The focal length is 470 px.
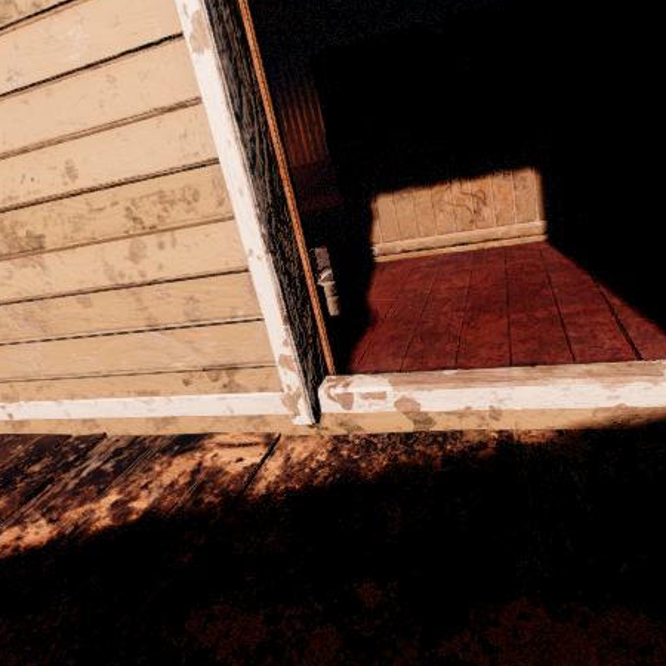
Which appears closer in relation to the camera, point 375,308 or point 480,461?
point 480,461

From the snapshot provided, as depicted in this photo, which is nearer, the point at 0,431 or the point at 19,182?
the point at 19,182

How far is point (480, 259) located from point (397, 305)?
1.00 meters

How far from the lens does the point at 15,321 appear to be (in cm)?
245

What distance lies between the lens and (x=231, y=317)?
6.57 ft

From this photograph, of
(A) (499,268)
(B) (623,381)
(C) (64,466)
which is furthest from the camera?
(A) (499,268)

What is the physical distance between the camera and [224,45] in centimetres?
151

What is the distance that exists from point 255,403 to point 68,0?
5.58 feet

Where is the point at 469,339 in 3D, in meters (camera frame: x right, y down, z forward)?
(0.69, 0.02, 2.35)

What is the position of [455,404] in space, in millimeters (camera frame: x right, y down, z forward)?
(475, 269, 1836)

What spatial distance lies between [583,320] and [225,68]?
193 cm

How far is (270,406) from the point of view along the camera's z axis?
2.13 m

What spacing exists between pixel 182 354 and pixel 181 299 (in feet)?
0.88

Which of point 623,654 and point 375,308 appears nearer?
point 623,654

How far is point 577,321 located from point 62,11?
8.31 ft

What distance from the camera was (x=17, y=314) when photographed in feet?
7.96

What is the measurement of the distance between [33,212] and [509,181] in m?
3.21

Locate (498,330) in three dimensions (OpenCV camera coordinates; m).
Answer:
(0.84, -0.02, 2.38)

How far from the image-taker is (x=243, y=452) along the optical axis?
82.4 inches

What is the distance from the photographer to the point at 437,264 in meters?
3.75

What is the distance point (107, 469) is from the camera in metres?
2.25

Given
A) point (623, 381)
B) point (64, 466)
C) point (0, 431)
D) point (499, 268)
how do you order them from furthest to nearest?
point (499, 268) > point (0, 431) > point (64, 466) > point (623, 381)

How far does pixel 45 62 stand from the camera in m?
1.79
